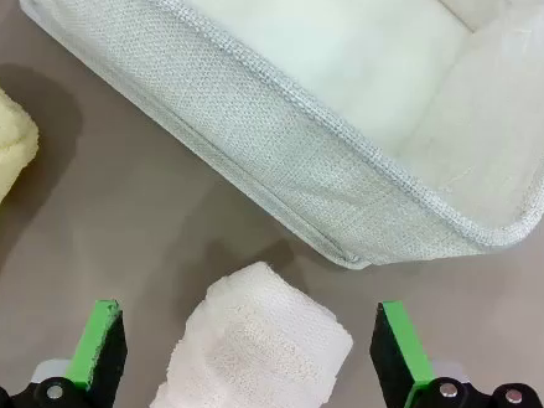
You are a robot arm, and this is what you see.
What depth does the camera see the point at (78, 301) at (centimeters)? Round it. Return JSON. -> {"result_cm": 23}
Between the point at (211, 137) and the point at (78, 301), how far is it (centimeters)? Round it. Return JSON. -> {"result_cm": 12}
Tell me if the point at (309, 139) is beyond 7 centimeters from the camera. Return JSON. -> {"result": true}
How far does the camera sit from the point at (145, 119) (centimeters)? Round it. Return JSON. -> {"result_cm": 24}
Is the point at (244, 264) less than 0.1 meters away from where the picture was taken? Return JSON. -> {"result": false}
